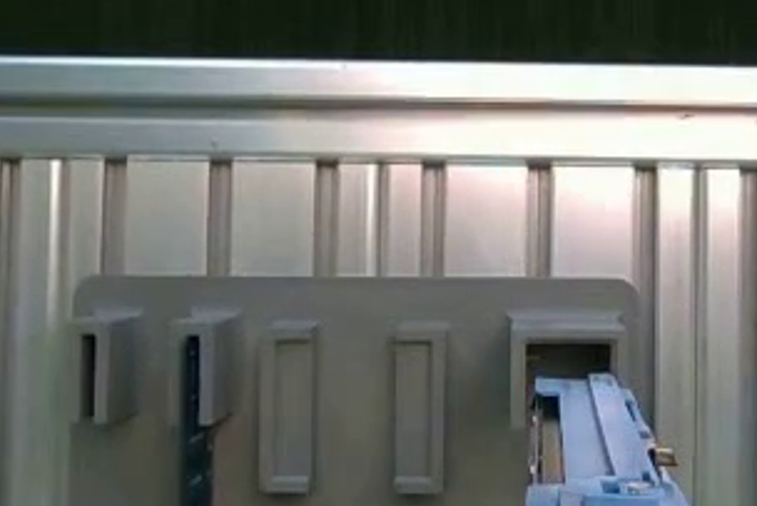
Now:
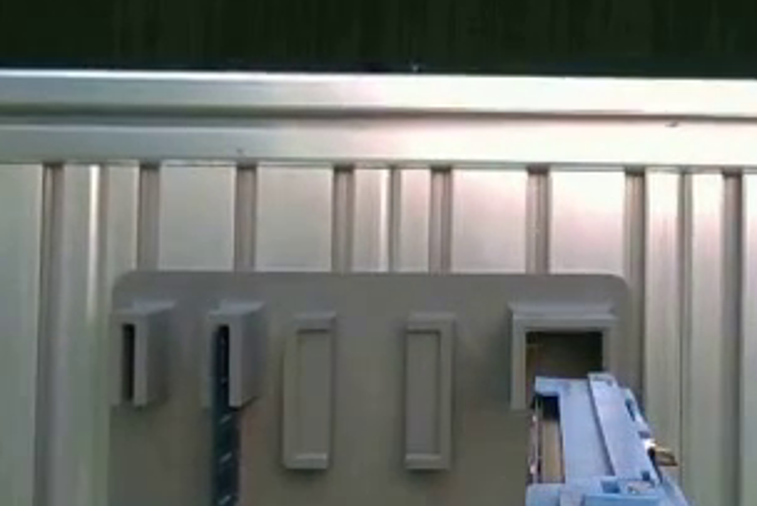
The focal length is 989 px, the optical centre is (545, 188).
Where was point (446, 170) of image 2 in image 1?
[440, 166]
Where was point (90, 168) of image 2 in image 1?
[51, 163]
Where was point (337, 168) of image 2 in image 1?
[319, 163]
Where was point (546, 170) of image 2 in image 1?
[548, 166]
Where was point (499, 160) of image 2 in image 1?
[497, 155]
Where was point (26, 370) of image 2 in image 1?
out of view
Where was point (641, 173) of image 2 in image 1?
[651, 168]
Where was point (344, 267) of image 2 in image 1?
[328, 272]
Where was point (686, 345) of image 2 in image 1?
[701, 356]
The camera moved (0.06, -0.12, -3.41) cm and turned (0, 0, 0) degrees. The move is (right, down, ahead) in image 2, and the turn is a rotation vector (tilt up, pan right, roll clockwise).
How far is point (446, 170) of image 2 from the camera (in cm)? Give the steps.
Match in image 1: (440, 166)
Lens distortion: small
Without the rotation = (440, 166) rotated by (0, 0, 0) degrees = (440, 166)
Shift in x = 440 − 446 = -6 px, too small to triangulate
Depth by eye ≈ 40.4 cm
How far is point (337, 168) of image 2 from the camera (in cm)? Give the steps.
Match in image 1: (319, 163)
Lens distortion: small
Without the rotation = (319, 163) rotated by (0, 0, 0) degrees = (319, 163)
Shift in x = 319 − 337 = -18 px
Pixels from centre = 319 − 545 = -226 px
Depth = (focal length × move right − pixels from centre × move ahead) ÷ shift = (989 × 0.06 − (-226) × (-3.41)) ÷ (-18) = (59.34 − 770.66) ÷ (-18) = -711.32 ÷ (-18) = 39.5 cm
